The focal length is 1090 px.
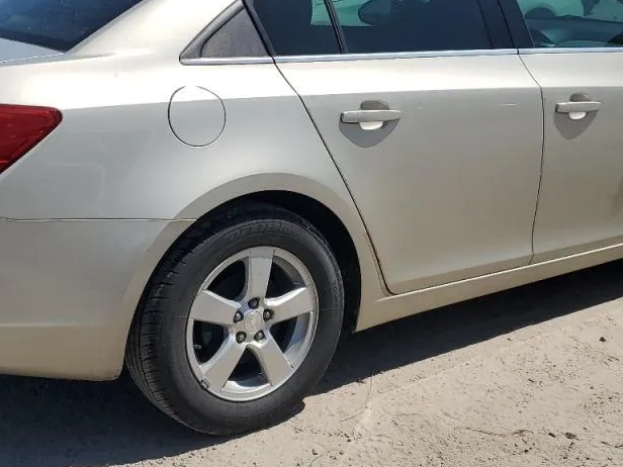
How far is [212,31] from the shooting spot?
336cm

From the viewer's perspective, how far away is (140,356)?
325cm

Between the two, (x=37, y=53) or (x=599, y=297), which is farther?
(x=599, y=297)

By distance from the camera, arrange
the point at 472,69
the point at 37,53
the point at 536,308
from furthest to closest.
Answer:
1. the point at 536,308
2. the point at 472,69
3. the point at 37,53

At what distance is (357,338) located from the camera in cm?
443

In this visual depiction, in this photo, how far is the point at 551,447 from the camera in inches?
137

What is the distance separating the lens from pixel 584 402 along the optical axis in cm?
378

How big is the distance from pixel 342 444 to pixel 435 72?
4.27ft

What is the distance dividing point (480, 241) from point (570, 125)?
0.60m

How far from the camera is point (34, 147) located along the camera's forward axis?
3.00 metres

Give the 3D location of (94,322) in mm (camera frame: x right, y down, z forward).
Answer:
(-622, 255, 3154)

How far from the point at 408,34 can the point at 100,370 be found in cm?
156

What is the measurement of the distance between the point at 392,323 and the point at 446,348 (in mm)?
350

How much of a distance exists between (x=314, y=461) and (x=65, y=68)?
4.61ft

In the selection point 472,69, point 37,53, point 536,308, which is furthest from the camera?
point 536,308

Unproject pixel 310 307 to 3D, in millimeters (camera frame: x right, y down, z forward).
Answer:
(-1, 237, 3518)

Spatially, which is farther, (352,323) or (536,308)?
(536,308)

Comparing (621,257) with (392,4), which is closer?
(392,4)

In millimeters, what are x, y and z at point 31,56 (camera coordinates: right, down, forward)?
(-834, -530, 3232)

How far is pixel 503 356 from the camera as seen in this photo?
4173 mm

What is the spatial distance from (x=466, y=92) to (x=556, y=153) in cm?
52

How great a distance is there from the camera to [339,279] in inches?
141

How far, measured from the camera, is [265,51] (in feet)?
11.3
